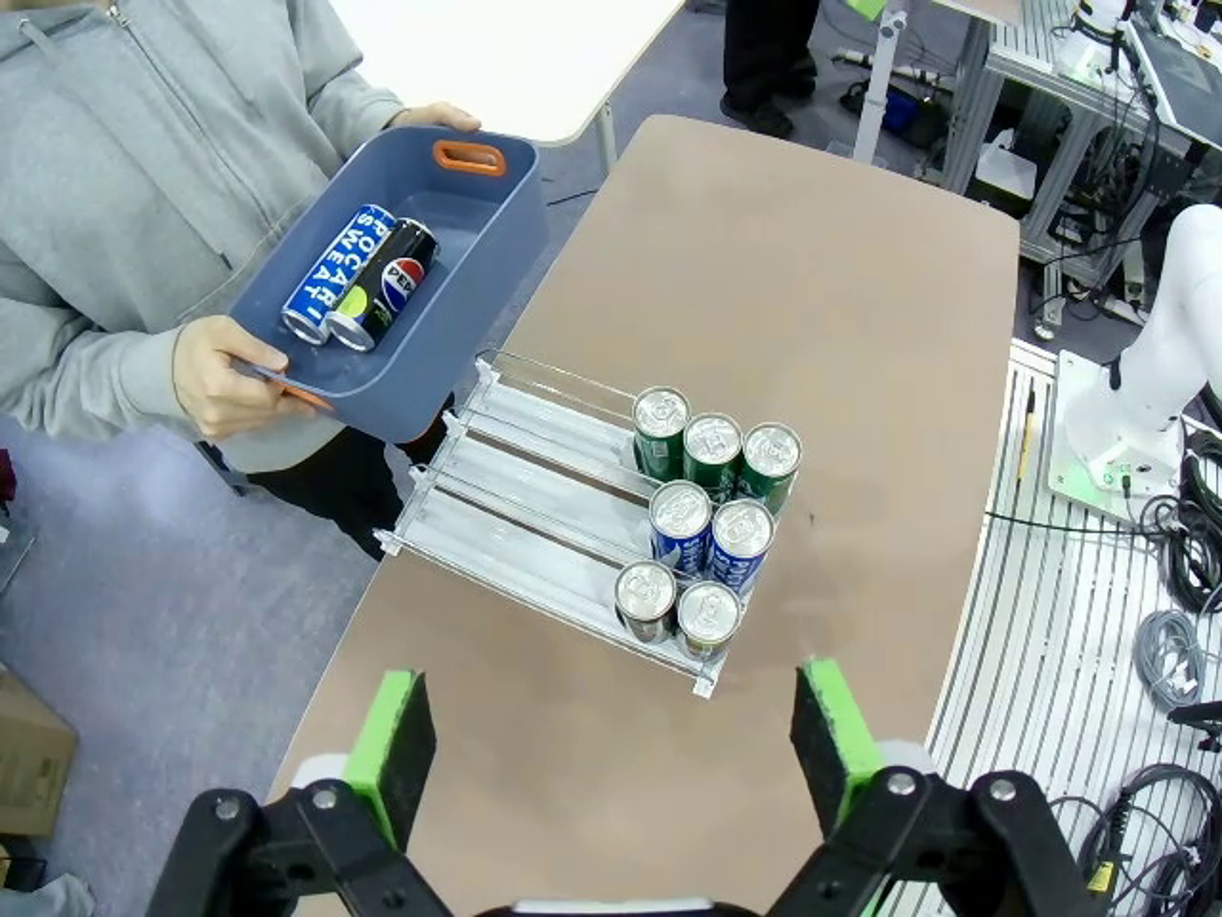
Input: To slide the black can at <396, 268> away from the centre of the photo, which side of it should you push on, right or left?
Output: right
Input: If the blue can at <367, 230> swapped spots with whatever lies at the centre of the frame, would the blue can at <367, 230> head right or left?
Output: right
Input: Hit the blue can at <367, 230> sideways toward the nearest side edge of the frame. Which way is that, left or right?
Output: left
